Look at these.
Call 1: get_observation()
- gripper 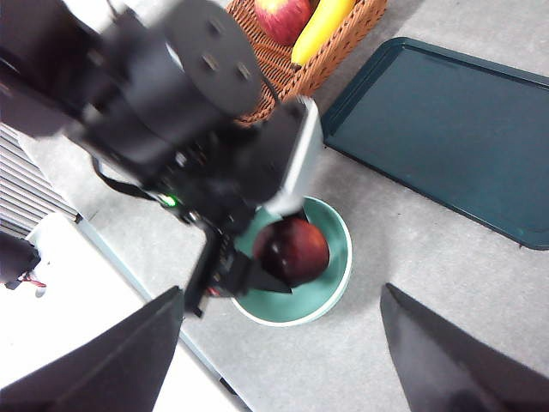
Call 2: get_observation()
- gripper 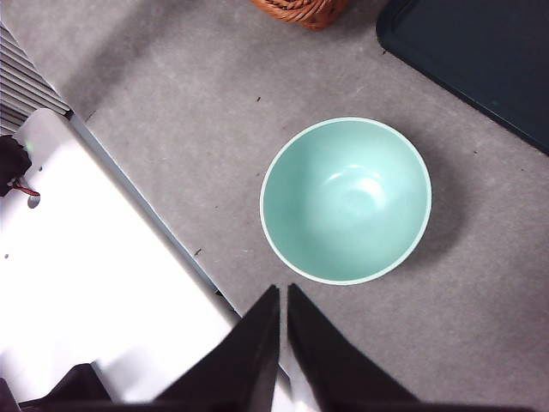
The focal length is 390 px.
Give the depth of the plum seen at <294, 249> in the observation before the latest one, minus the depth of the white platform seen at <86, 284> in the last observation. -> -8.5 cm.
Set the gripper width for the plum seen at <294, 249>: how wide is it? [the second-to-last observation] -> 6.2 cm.
